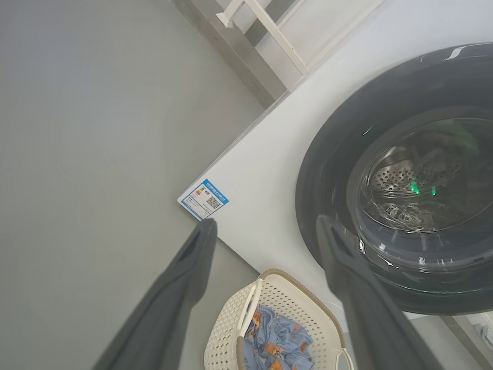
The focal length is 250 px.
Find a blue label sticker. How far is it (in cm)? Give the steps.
Location: (204, 201)
Opposite edges: (194, 189), (213, 211)
Size in pixels = √((213 - 194)² + (211 - 189)²) = 29 px
Real size ≈ 6.2 cm
Depth = focal length · real size / size in pixels = 250 · 6.2 / 29 = 53.4 cm
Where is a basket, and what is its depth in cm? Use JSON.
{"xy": [277, 292], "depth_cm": 55.1}
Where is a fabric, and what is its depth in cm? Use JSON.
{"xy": [277, 339], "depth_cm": 51.2}
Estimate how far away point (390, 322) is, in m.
0.063
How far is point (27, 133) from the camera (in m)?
0.415
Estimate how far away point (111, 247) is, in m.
0.430
